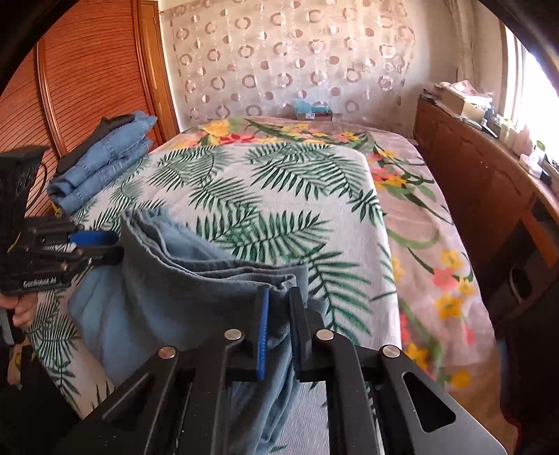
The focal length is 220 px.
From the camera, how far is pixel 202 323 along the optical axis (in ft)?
0.442

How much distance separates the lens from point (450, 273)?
0.441 meters

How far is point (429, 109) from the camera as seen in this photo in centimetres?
118.9

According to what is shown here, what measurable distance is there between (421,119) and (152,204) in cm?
205.2

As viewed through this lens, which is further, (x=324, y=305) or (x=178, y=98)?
(x=178, y=98)

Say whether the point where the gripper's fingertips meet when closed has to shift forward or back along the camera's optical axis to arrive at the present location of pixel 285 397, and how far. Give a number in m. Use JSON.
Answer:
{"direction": "back", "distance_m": 0.023}

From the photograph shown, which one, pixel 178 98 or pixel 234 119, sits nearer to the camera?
pixel 234 119

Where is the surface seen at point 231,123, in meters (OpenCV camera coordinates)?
(-0.284, -0.738, 1.195)

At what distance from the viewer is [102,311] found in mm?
135

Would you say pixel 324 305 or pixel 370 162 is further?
pixel 370 162

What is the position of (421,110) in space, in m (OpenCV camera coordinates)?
(1.252, -1.130, 1.317)

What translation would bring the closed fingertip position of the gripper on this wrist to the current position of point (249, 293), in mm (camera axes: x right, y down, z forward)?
(-18, -4, 3)

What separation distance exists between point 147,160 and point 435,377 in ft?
2.516

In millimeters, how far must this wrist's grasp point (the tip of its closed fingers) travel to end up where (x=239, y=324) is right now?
31

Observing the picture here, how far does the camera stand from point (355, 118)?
1.614m

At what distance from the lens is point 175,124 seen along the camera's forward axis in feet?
6.325

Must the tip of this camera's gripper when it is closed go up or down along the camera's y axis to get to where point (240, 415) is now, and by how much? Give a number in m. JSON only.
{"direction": "down", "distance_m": 0.063}

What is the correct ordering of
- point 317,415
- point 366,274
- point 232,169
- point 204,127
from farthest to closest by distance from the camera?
1. point 204,127
2. point 232,169
3. point 366,274
4. point 317,415

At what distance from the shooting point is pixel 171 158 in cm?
38.4

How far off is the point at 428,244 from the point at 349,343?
1.994ft

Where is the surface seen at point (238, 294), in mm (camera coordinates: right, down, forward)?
(-24, 34, 134)

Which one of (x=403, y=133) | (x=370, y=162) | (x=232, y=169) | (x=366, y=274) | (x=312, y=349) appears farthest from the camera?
(x=403, y=133)

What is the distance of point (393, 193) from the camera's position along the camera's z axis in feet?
2.230

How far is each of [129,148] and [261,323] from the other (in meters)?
0.482

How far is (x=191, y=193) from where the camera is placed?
0.279 meters

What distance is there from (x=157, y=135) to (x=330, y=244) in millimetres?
1418

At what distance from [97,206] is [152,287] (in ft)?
0.959
